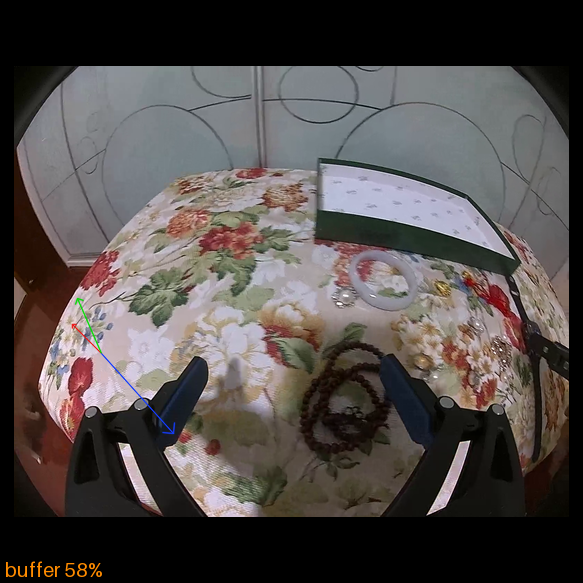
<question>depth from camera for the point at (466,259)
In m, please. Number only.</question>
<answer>0.200</answer>
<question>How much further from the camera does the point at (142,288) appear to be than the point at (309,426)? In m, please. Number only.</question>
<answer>0.068</answer>
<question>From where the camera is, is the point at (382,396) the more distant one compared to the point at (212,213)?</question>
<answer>nope</answer>
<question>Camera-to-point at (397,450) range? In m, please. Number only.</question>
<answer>0.100</answer>
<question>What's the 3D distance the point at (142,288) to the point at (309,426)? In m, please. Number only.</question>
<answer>0.201</answer>
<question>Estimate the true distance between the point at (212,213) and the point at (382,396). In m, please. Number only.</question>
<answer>0.276</answer>
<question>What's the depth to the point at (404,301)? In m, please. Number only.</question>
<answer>0.164</answer>
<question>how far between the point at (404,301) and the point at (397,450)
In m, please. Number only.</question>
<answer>0.119</answer>
